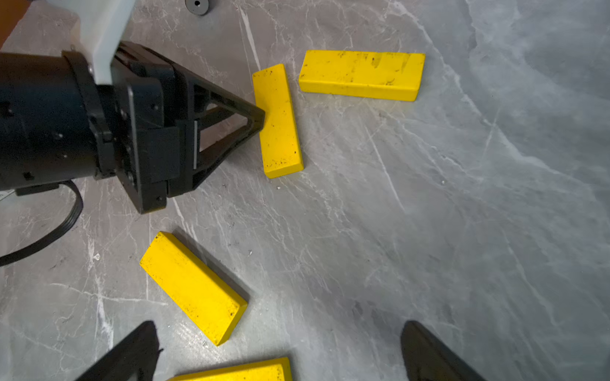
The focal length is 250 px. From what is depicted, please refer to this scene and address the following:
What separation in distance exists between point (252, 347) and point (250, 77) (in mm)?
214

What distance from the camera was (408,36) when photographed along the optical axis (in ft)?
0.704

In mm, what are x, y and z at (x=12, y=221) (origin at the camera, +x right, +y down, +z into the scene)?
(-330, 33, 245)

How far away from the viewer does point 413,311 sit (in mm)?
161

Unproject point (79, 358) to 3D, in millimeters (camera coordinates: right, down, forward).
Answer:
(-191, 133, 189)

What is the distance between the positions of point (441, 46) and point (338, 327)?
210mm

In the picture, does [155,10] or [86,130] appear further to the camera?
[155,10]

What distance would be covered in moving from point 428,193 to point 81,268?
302 mm

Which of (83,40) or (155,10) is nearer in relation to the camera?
(83,40)

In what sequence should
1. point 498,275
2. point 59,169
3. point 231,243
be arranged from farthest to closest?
point 231,243 → point 498,275 → point 59,169

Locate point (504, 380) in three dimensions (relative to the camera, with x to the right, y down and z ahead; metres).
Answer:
(0.106, 0.096, 0.146)

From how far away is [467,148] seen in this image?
0.182 m

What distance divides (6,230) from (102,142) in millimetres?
280

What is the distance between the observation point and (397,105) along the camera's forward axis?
199 millimetres

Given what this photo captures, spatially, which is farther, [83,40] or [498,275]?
[498,275]

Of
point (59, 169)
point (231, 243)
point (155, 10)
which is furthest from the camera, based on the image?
point (155, 10)

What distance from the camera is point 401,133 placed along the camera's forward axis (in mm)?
193

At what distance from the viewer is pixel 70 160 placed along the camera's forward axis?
0.348 feet

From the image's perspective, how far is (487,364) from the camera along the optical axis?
0.149 m

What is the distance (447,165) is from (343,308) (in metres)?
0.114

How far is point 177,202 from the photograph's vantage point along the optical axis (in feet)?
0.695

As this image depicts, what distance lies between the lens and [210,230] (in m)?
0.199

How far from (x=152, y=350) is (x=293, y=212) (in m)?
0.121
